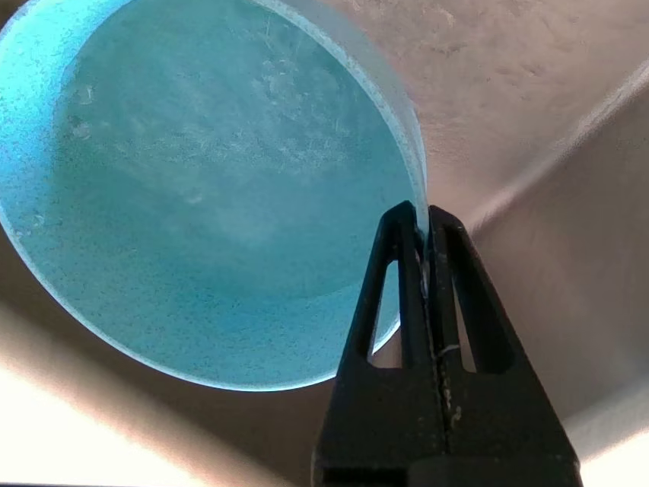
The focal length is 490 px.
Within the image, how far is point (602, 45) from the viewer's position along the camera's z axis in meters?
0.297

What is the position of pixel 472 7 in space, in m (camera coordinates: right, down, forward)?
(0.098, -0.156, 0.313)

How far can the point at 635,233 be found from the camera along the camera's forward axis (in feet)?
0.794

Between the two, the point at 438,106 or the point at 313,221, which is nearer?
the point at 313,221

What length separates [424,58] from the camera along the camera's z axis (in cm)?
33.6

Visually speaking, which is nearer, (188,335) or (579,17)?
(188,335)

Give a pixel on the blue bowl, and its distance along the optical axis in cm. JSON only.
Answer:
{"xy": [189, 189], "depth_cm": 18.8}

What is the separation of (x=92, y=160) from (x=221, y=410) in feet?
0.486

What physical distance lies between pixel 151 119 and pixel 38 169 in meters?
0.038

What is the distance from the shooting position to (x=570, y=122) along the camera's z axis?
0.320m

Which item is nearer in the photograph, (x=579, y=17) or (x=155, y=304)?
(x=155, y=304)

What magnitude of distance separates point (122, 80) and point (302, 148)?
2.40 inches

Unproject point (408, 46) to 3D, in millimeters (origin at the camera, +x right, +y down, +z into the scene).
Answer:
(59, -137, 336)

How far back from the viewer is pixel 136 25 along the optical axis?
6.00 inches

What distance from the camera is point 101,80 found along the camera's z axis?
163 mm

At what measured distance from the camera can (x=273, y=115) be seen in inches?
6.64

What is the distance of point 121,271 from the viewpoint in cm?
18.1

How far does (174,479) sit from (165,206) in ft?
0.512
